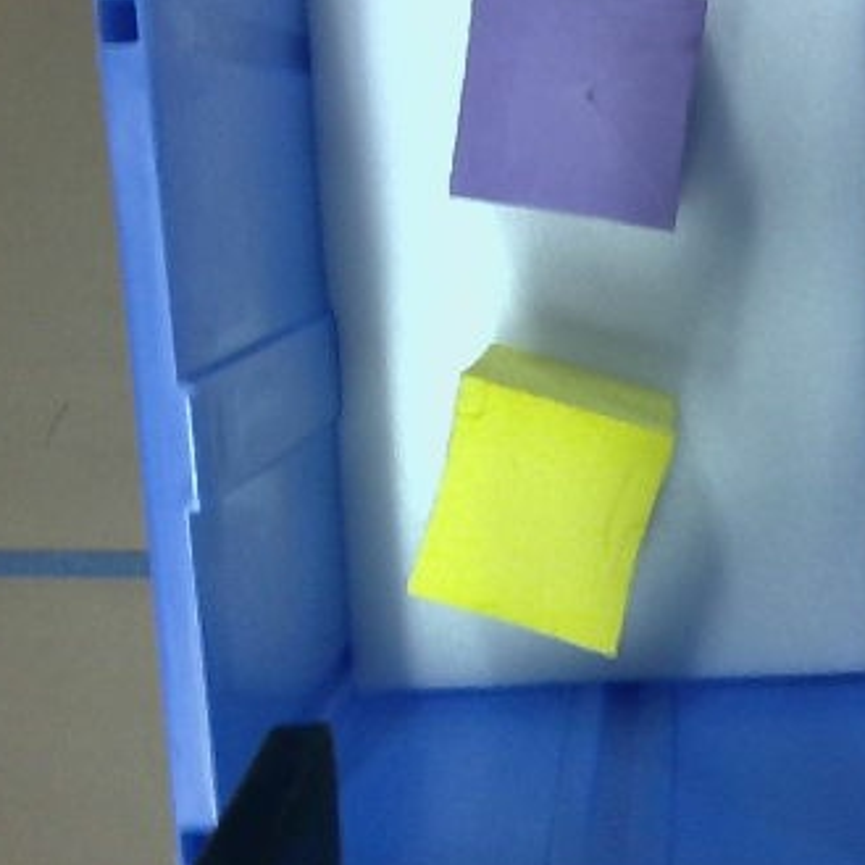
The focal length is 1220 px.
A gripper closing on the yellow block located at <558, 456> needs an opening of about 5.6 cm.
